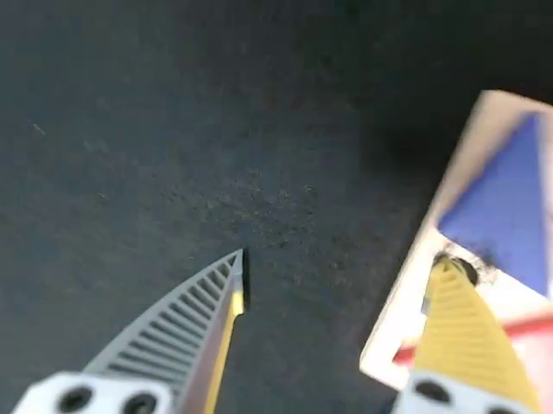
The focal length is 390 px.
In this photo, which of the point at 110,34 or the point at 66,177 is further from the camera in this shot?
the point at 66,177

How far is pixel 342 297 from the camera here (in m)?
0.169

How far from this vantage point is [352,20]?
13.4 cm

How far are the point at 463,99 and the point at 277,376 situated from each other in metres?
0.148

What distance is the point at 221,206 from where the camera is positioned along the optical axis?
176 mm

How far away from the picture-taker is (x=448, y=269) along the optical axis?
12.3 centimetres

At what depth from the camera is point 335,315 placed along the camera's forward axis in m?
0.172

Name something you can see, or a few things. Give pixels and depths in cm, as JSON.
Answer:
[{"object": "blue triangle", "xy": [510, 208], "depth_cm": 13.2}]

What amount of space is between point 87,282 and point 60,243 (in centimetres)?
2.5

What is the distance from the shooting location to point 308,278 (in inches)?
6.78

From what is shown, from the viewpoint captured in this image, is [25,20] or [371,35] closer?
[371,35]

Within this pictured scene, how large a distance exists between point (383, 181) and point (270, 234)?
5.3cm

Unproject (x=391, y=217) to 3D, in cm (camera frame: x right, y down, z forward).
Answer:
(4.8, 0.6, 15.1)

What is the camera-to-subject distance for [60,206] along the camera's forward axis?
0.669 ft

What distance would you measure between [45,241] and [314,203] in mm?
152

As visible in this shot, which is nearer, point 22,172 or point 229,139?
point 229,139

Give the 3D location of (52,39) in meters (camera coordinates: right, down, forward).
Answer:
(-0.096, -0.073, 0.176)

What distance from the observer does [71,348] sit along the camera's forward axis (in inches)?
9.26
